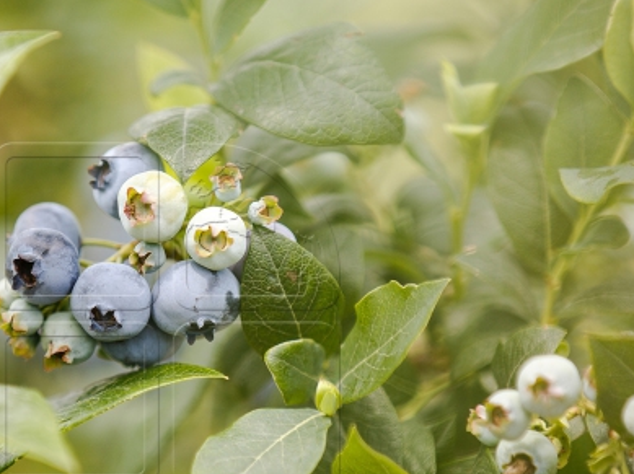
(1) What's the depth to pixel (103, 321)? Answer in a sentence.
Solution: The distance from the camera to pixel (103, 321) comes out to 19.9 cm.
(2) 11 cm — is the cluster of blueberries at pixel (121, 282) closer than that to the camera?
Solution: no
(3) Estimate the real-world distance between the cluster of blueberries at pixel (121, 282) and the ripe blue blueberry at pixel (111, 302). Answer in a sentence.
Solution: Measured point to point, the cluster of blueberries at pixel (121, 282) and the ripe blue blueberry at pixel (111, 302) are 0.4 cm apart.
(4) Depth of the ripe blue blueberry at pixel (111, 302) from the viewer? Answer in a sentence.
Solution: The camera sees the ripe blue blueberry at pixel (111, 302) at a depth of 19.7 cm.
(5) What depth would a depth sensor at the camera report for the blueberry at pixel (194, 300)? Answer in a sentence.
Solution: Measured from the camera, the blueberry at pixel (194, 300) is 19.9 cm away.
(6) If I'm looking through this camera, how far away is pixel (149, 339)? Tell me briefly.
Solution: From the lens, pixel (149, 339) is about 20.8 cm away.
